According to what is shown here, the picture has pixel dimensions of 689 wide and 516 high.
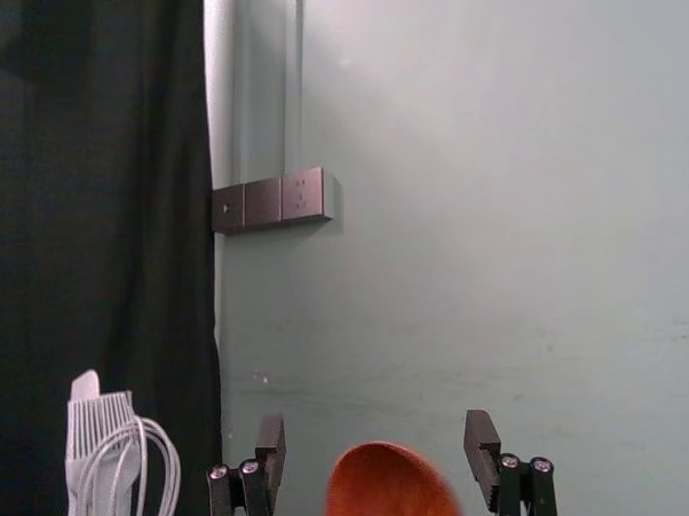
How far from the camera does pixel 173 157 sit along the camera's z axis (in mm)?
881

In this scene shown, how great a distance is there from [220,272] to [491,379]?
0.558 m

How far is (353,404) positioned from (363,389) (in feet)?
0.106

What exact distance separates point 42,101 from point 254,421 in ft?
2.173

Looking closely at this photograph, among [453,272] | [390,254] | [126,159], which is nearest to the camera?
[453,272]

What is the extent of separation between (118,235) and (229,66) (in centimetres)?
42.0

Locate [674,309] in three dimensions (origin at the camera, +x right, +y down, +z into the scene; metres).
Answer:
(0.410, 0.064, 0.556)

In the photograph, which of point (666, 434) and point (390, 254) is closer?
point (666, 434)

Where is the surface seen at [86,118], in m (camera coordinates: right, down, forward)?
(-0.449, -0.243, 0.778)

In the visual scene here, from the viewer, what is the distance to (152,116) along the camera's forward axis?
0.861 metres

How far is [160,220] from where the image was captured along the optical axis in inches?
33.70

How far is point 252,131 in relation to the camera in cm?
91.1

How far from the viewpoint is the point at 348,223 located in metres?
0.791

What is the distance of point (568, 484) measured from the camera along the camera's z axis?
58.8 cm

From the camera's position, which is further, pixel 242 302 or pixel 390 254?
pixel 242 302

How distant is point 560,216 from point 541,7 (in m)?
0.319

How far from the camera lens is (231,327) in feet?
2.936

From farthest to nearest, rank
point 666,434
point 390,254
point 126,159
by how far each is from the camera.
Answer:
point 126,159 → point 390,254 → point 666,434

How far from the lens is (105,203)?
79.0 cm

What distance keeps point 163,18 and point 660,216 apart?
93.7cm

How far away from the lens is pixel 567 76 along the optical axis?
64.5cm

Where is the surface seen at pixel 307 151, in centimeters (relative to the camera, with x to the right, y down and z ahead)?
(-7.0, -20.0, 84.9)

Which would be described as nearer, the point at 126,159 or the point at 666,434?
the point at 666,434
